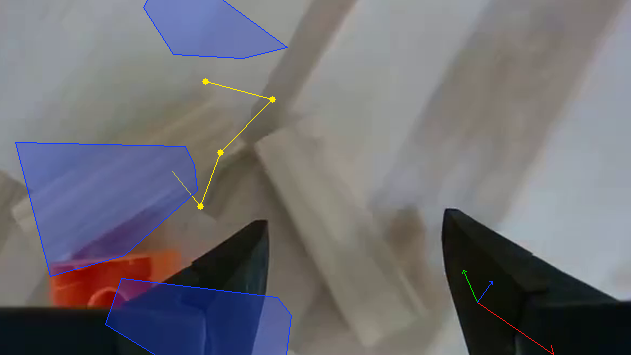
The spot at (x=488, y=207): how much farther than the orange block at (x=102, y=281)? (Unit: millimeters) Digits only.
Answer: 25
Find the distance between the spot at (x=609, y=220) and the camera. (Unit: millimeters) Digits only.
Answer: 128
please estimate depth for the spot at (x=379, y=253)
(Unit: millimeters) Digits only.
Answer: 110
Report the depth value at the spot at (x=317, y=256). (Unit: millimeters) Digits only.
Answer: 110
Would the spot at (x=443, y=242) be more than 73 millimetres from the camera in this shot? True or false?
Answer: true
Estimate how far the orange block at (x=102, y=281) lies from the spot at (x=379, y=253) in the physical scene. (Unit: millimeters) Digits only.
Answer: 83
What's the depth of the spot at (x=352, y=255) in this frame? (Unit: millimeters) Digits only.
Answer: 109
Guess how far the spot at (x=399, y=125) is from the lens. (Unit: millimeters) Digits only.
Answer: 127
